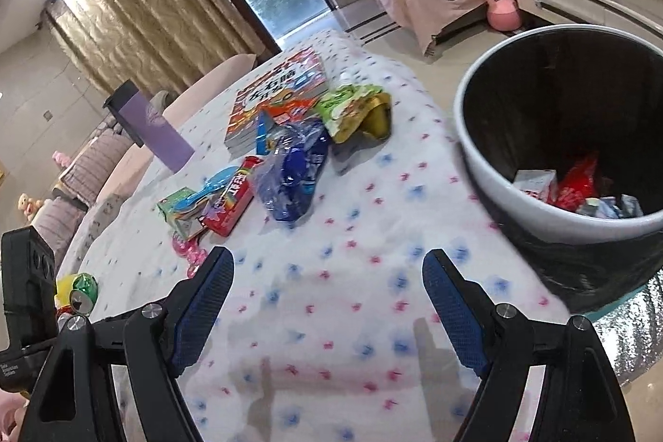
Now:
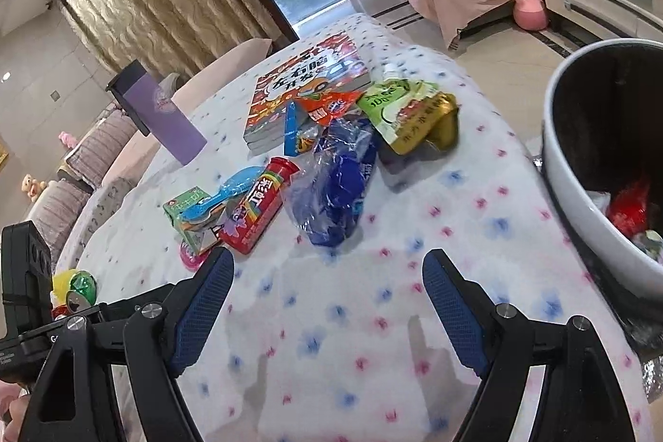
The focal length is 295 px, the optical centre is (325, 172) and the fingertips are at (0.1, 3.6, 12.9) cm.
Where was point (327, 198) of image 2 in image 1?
[281, 180]
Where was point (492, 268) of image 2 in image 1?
[410, 224]
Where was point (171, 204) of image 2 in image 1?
[163, 202]
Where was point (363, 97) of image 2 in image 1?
[319, 102]
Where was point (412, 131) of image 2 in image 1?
[349, 124]
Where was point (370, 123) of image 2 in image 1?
[322, 122]
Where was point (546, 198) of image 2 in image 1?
[457, 167]
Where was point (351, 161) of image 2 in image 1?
[300, 150]
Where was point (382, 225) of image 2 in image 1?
[329, 201]
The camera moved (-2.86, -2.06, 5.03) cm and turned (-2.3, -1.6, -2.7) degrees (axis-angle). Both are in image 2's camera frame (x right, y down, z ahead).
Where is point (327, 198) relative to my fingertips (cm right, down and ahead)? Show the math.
Same point in image 1: (281, 180)
Lens distortion: small
With the camera's turn undone = (281, 180) rotated by (2.3, 1.6, 2.7) degrees = (289, 166)
Parallax in x = 289 - 327 = -38 px
Pixels from centre = 289 - 325 = -36 px
Depth = (focal length * move right - pixels from centre * move ahead) / parallax = (295 * (-2.86) - (-36) * 5.03) / (-38) = (-843.7 - (-181.08)) / (-38) = -662.62 / (-38) = 17.4 cm
Right of the camera = (x - centre x) * depth / focal length = (327 - 325) * 17.4 / 295 = 0.1 cm
Down from the camera = (y - centre y) * depth / focal length = (198 - 172) * 17.4 / 295 = 1.5 cm
From the fingertips = (right, down, depth) - fingertips = (0.1, 1.5, 17.4) - (0.1, 3.6, 12.9) = (0.0, -2.1, 4.5) cm
Between the fingers? no
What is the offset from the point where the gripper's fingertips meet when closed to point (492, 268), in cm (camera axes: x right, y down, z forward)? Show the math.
Same point in image 1: (410, 224)
Lens distortion: too large to triangulate
Depth by eye ≈ 12.8 cm
Right of the camera ≈ 8.6 cm
Down from the camera ≈ 4.9 cm
From the fingertips = (right, down, depth) - fingertips = (8.6, 4.9, 12.8) - (0.1, 3.6, 12.9) = (8.5, 1.3, -0.1) cm
Between the fingers? no
